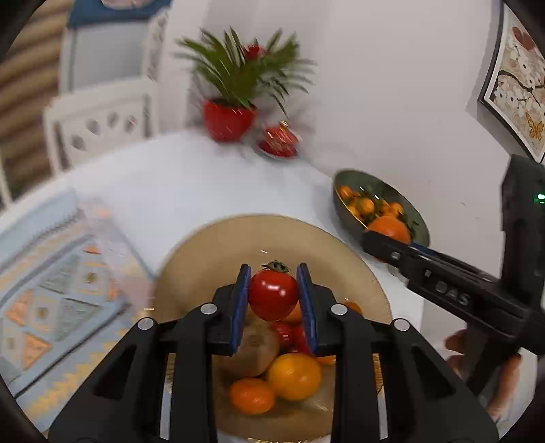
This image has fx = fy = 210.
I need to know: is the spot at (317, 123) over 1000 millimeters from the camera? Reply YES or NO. NO
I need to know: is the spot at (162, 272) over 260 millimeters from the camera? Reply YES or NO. NO
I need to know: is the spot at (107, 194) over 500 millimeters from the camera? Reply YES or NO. NO
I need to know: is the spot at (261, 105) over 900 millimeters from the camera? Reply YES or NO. NO
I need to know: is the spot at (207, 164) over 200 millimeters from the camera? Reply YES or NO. YES
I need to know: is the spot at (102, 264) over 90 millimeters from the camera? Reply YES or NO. YES
